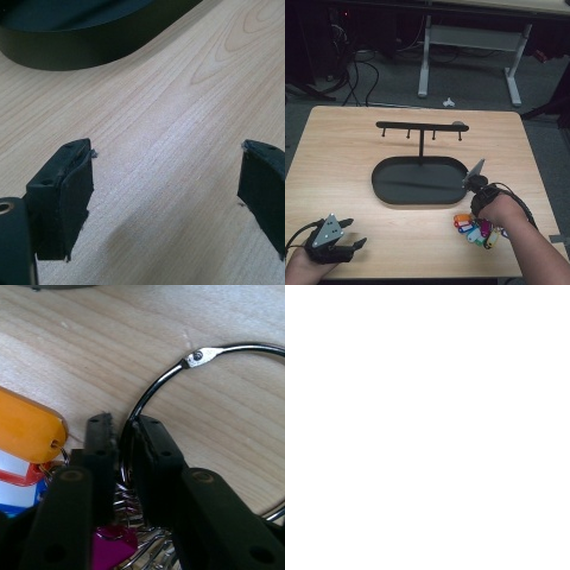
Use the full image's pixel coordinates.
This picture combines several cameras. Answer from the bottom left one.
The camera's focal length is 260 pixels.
How far away from the viewer does the surface at (248, 386) sit?
(A) 10.9 centimeters (B) 6.1 centimeters

(A)

Estimate how far the surface at (31, 457) lies from the surface at (69, 345) in the physical scene.
(A) 2.9 centimeters (B) 4.6 centimeters

(B)

Using depth, how far is the surface at (36, 357) from the surface at (276, 351)?
(A) 9.0 centimeters (B) 28.1 centimeters (C) 16.0 centimeters

(A)

what is distance of the surface at (276, 351) to the camera
(A) 7.1 centimeters (B) 10.6 centimeters

(B)

What distance separates the surface at (248, 386) from the surface at (49, 431)?
(A) 8.0 centimeters (B) 4.5 centimeters

(A)

